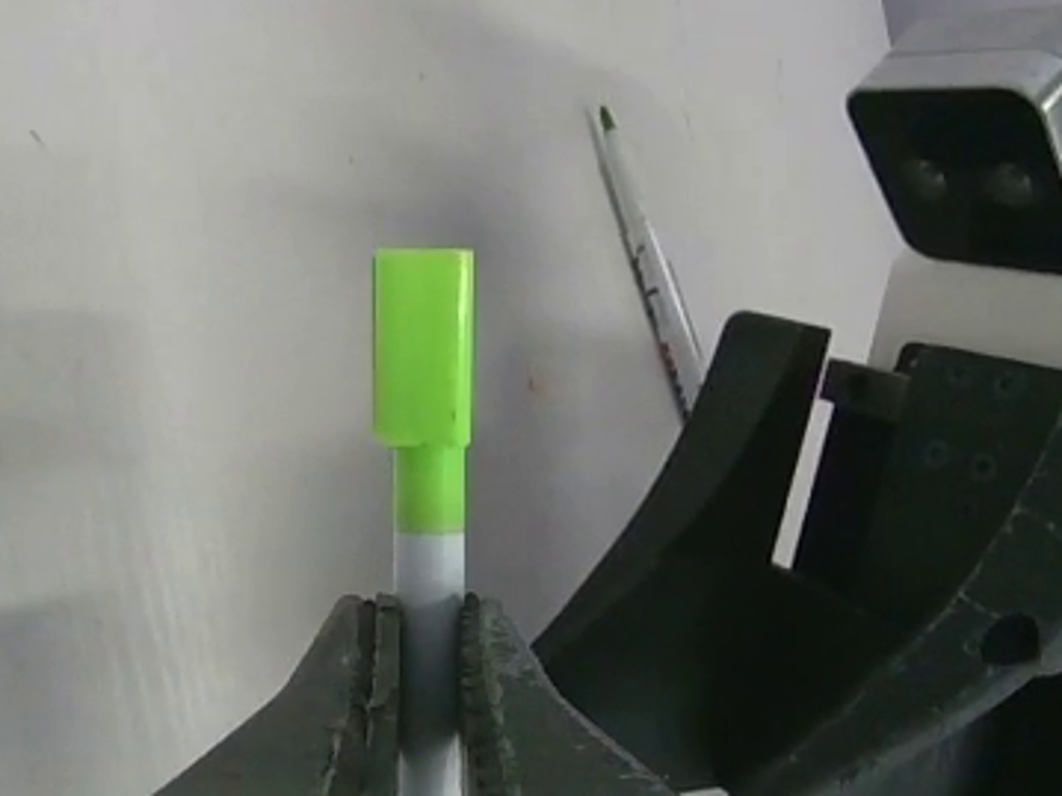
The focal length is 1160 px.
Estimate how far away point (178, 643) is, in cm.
18.9
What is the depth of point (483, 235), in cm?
27.7
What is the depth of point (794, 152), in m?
0.465
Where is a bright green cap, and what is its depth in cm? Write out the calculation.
Pixel: (421, 288)
Endpoints: (423, 250), (423, 445)
Apparent size = 445 - 250 = 195 px
Actual size ≈ 2.4 cm
Depth = focal length × actual size / apparent size = 1160 × 2.4 / 195 = 14.3 cm
